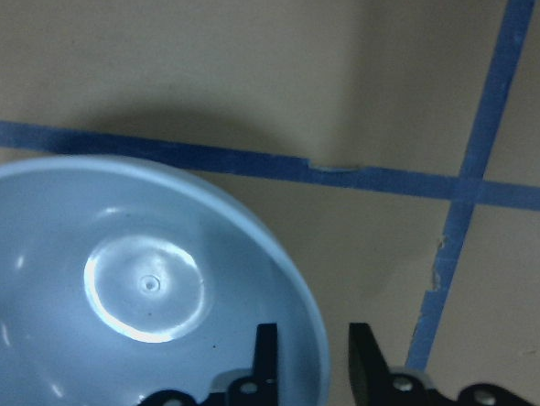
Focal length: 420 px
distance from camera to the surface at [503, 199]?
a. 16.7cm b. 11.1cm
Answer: a.
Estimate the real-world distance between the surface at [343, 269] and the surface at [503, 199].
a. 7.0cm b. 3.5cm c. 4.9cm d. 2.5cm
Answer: a.
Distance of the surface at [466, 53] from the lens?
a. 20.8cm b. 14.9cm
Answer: b.
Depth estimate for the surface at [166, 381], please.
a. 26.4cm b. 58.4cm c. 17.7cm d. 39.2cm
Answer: c.
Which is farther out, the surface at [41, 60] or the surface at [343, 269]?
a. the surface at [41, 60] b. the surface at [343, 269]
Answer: b.
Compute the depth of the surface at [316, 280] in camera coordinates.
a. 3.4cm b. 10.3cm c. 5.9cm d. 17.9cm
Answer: d.
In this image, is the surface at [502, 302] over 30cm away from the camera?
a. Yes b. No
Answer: b.
